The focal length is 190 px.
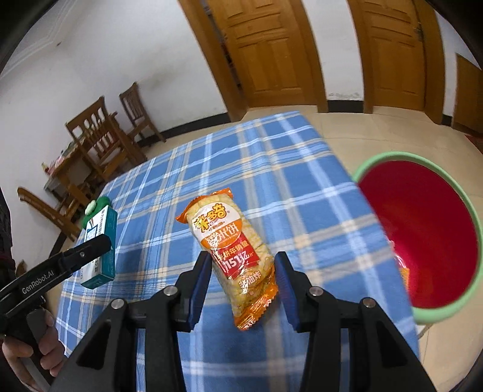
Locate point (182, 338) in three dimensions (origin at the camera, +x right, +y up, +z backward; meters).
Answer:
(-0.054, -0.117, -0.133)

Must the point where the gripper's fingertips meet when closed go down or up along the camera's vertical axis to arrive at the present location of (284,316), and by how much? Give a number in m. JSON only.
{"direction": "down", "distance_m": 0.046}

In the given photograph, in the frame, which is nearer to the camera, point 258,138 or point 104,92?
point 258,138

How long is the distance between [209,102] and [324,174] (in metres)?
1.878

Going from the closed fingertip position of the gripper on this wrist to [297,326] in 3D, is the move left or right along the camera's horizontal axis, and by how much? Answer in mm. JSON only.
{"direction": "right", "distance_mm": 21}

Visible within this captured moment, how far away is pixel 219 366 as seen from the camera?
0.108 metres

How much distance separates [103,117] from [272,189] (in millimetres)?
1657

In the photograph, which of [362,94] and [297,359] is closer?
[297,359]

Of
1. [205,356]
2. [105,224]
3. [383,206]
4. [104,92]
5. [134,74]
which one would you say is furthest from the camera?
[104,92]

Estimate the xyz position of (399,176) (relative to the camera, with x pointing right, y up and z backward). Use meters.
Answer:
(0.261, 0.055, -0.222)

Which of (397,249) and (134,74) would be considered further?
(134,74)

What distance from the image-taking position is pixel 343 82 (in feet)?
3.667

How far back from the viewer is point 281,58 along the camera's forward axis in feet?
4.268

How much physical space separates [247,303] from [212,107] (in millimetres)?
1997

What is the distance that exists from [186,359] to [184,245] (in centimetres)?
12.6

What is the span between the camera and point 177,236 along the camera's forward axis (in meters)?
0.216

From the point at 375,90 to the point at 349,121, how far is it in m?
0.583

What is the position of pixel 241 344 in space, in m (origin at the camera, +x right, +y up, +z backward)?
(-0.001, -0.106, -0.118)

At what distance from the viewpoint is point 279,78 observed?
4.886 feet

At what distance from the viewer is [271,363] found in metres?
0.101

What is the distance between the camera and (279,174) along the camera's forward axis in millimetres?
227

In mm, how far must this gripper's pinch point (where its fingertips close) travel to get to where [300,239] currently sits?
61

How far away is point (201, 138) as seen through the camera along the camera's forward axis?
1.258 ft

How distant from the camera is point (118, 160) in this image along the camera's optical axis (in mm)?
1265

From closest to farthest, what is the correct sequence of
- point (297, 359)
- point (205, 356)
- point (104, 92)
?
1. point (297, 359)
2. point (205, 356)
3. point (104, 92)

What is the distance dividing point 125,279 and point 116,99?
269.3 cm

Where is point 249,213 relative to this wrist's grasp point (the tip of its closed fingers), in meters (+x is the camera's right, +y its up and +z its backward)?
(0.007, 0.032, -0.073)
